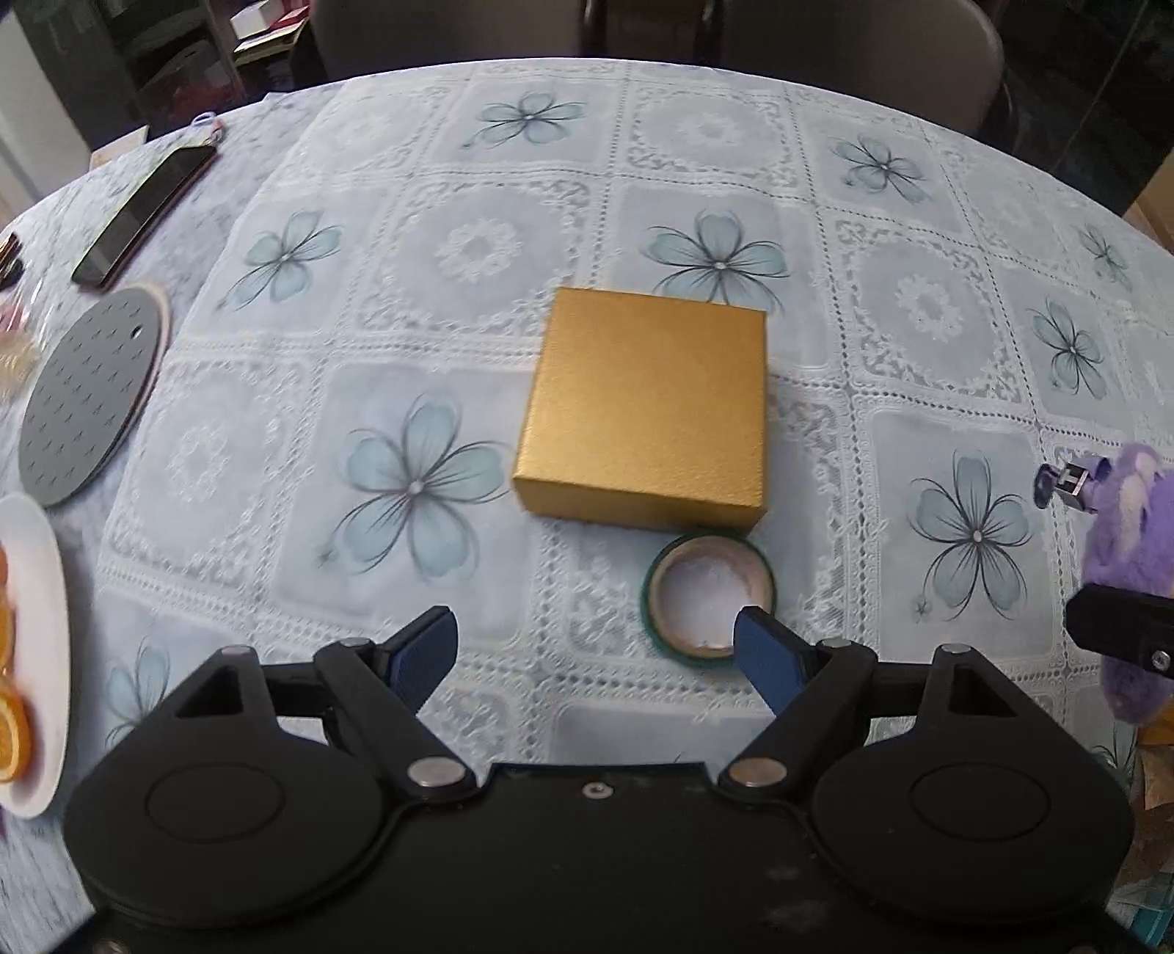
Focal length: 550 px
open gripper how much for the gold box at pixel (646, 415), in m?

Approximately 0.082 m.

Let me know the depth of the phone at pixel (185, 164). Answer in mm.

Approximately 303 mm.

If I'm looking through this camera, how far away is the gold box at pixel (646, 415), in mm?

Approximately 185 mm.

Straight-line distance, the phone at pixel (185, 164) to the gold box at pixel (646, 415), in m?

Approximately 0.460 m.

